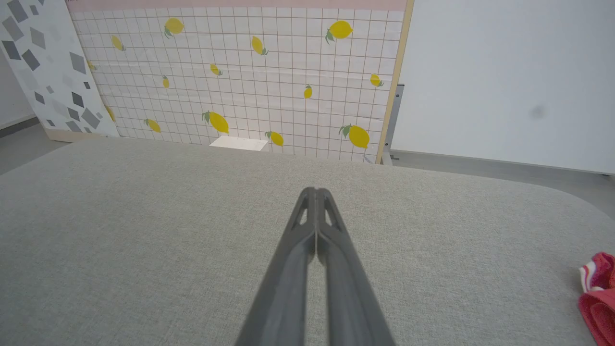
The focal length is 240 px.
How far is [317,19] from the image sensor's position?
0.74m

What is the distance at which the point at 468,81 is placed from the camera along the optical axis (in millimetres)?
892

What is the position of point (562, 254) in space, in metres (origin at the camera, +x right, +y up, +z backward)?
(0.297, -0.096, -0.267)

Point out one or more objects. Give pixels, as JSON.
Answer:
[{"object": "bunched red garment", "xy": [597, 295]}]

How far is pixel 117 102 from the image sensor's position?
1.06 m

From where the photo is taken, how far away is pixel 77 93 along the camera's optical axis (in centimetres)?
108.5

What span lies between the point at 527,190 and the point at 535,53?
740mm

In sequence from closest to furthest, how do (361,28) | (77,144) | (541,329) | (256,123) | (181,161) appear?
(541,329) → (181,161) → (77,144) → (361,28) → (256,123)

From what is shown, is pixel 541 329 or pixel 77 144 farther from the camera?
pixel 77 144

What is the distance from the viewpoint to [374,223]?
0.30 meters

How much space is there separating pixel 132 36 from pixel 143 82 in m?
0.17

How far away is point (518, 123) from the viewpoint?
931mm

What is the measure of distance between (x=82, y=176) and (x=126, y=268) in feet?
0.82

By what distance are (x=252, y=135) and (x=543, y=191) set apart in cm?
90.5

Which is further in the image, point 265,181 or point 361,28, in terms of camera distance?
point 361,28

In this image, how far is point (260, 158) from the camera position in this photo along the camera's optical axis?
444 mm

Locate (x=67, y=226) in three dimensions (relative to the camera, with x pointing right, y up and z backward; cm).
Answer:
(-30.0, -6.7, -28.3)

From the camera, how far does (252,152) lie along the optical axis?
1.533 ft
